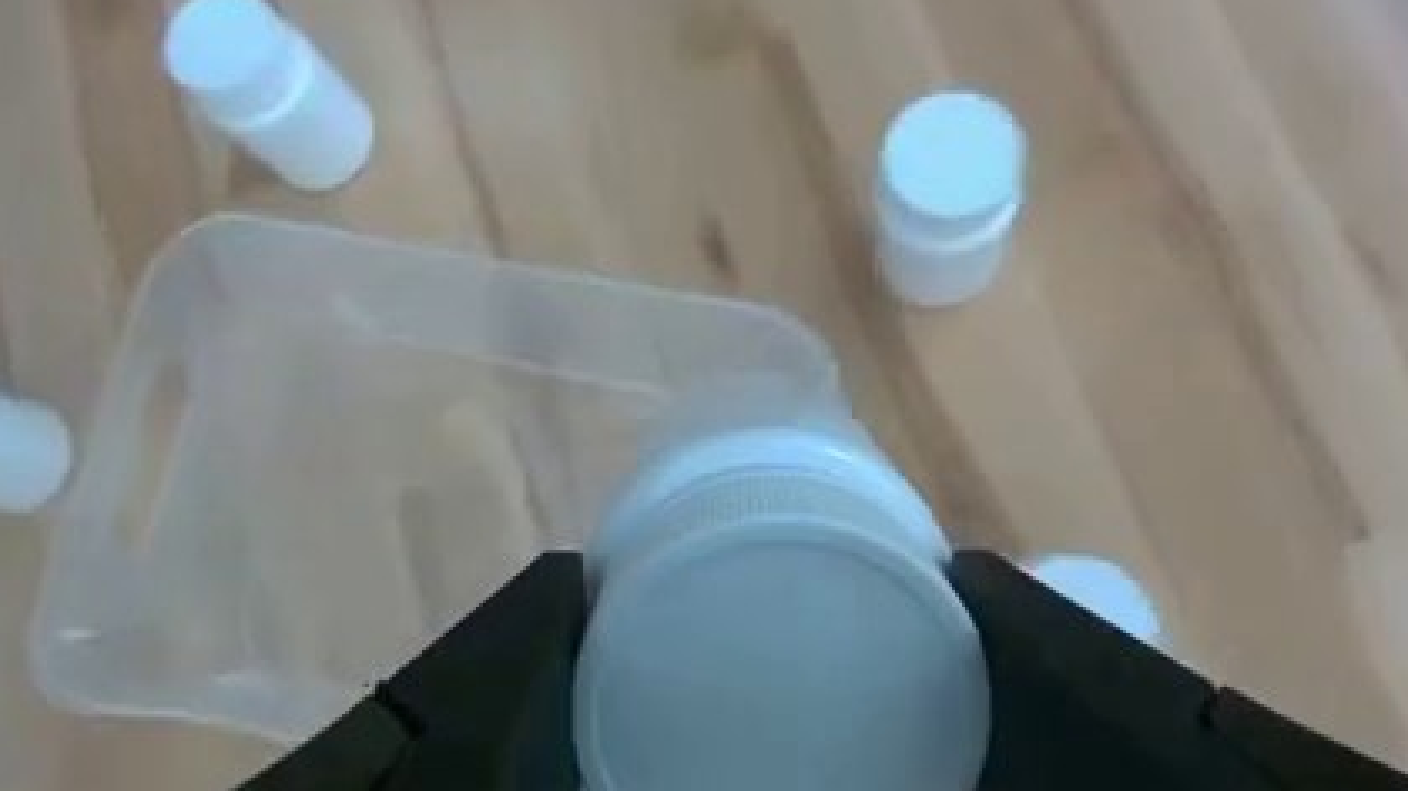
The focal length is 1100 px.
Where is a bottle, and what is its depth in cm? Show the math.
Location: (263, 82)
Edges: (185, 7), (353, 175)
Size in the image = √((353 - 185)² + (175 - 7)²) = 238 px
Actual size ≈ 7.6 cm
Depth = focal length × actual size / size in the image = 1100 × 7.6 / 238 = 35.1 cm
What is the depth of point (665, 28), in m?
0.393
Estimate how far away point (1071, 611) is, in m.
0.091
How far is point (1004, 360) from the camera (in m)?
0.352
